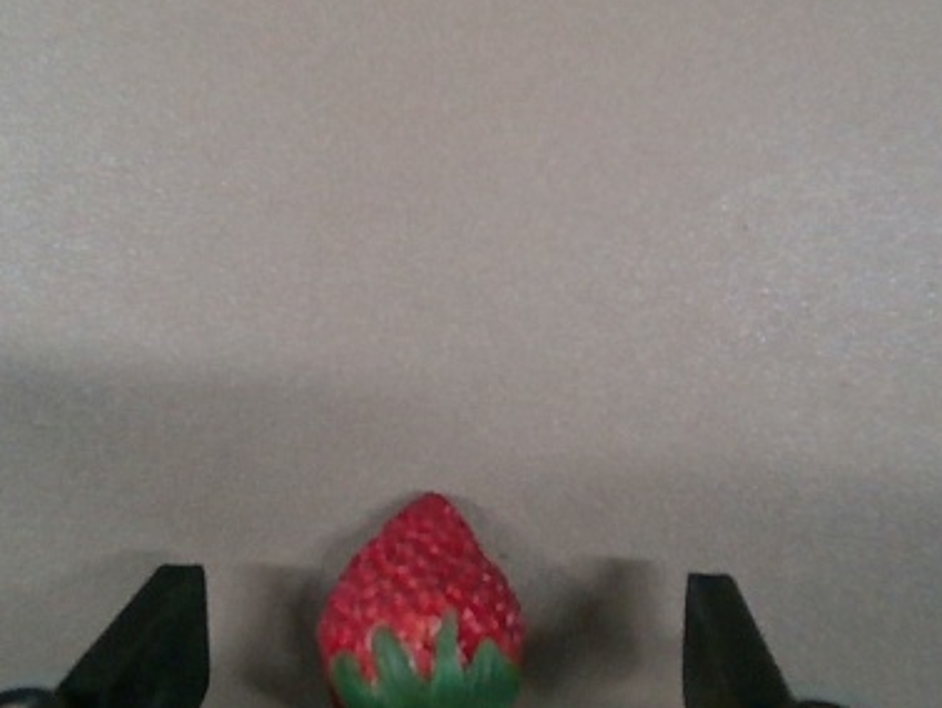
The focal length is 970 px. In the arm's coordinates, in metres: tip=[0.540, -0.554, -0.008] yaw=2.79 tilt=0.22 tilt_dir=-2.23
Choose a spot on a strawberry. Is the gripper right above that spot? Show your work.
Strawberry: at (417, 631)
Spot straight below the gripper: (445, 640)
Gap right in the image ≈ -0.005 m
Gap up in the image ≈ 0.007 m
Image right, in the arm's axes = (cos(yaw), sin(yaw)) = (cos(2.79), sin(2.79)) = (-0.939, 0.344)
Image up, in the arm's axes = (-sin(yaw), cos(yaw)) = (-0.344, -0.939)
Move = gap right × image right + gap up × image up = -0.005 × (-0.939, 0.344) + 0.007 × (-0.344, -0.939) = (0.002, -0.008) m
Target = tip + move = (0.540, -0.554) + (0.002, -0.008) = (0.542, -0.562) m
Distance to move = √(0.002² + (-0.008)²) = 0.008 m
Lined up (within 0.02 m)? 0.008 < 0.02, so yes
